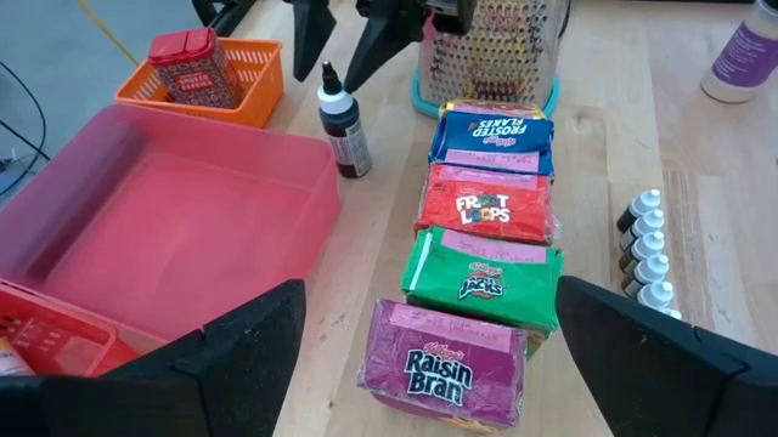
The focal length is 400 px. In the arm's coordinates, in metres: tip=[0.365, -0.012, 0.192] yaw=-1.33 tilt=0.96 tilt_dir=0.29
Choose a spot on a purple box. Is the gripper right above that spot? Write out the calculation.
Purple box: at (441, 370)
Going straight down, the gripper lands at: (427, 364)
Error right in the picture ≈ 0.005 m
Error up in the picture ≈ -0.003 m
Picture right, in the arm's axes = (cos(yaw), sin(yaw)) = (cos(-1.33), sin(-1.33)) = (0.238, -0.971)
Picture up, in the arm's axes = (-sin(yaw), cos(yaw)) = (0.971, 0.238)
Move = error right × picture right + error up × picture up = 0.005 × (0.238, -0.971) + (-0.003) × (0.971, 0.238) = (-0.002, -0.006) m
New position = tip + move = (0.365, -0.012) + (-0.002, -0.006) = (0.363, -0.018) m
Distance to move = √((-0.002)² + (-0.006)²) = 0.006 m
Lined up (within 0.02 m)? 0.006 < 0.02, so yes
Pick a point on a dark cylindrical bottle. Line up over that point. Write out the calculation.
Dark cylindrical bottle: at (338, 107)
Going straight down, the gripper lands at: (427, 364)
Error right in the picture ≈ -0.062 m
Error up in the picture ≈ 0.209 m
Picture right, in the arm's axes = (cos(yaw), sin(yaw)) = (cos(-1.33), sin(-1.33)) = (0.238, -0.971)
Picture up, in the arm's axes = (-sin(yaw), cos(yaw)) = (0.971, 0.238)
Move = error right × picture right + error up × picture up = -0.062 × (0.238, -0.971) + 0.209 × (0.971, 0.238) = (0.188, 0.110) m
New position = tip + move = (0.365, -0.012) + (0.188, 0.110) = (0.553, 0.098) m
Distance to move = √(0.188² + 0.110²) = 0.218 m
Lined up before the move (within 0.02 m)? 0.218 ≥ 0.02, so no
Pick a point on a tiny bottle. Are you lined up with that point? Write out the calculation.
Tiny bottle: at (647, 200)
Going straight down, the gripper lands at: (427, 364)
Error right in the picture ≈ 0.173 m
Error up in the picture ≈ 0.136 m
Picture right, in the arm's axes = (cos(yaw), sin(yaw)) = (cos(-1.33), sin(-1.33)) = (0.238, -0.971)
Picture up, in the arm's axes = (-sin(yaw), cos(yaw)) = (0.971, 0.238)
Move = error right × picture right + error up × picture up = 0.173 × (0.238, -0.971) + 0.136 × (0.971, 0.238) = (0.173, -0.136) m
New position = tip + move = (0.365, -0.012) + (0.173, -0.136) = (0.538, -0.148) m
Distance to move = √(0.173² + (-0.136)²) = 0.220 m
Lined up (within 0.02 m)? 0.220 ≥ 0.02, so no
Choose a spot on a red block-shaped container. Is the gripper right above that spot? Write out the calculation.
Red block-shaped container: at (174, 216)
Going straight down, the gripper lands at: (427, 364)
Error right in the picture ≈ -0.238 m
Error up in the picture ≈ 0.175 m
Picture right, in the arm's axes = (cos(yaw), sin(yaw)) = (cos(-1.33), sin(-1.33)) = (0.238, -0.971)
Picture up, in the arm's axes = (-sin(yaw), cos(yaw)) = (0.971, 0.238)
Move = error right × picture right + error up × picture up = -0.238 × (0.238, -0.971) + 0.175 × (0.971, 0.238) = (0.113, 0.273) m
New position = tip + move = (0.365, -0.012) + (0.113, 0.273) = (0.478, 0.261) m
Distance to move = √(0.113² + 0.273²) = 0.295 m
Lined up (within 0.02 m)? 0.295 ≥ 0.02, so no
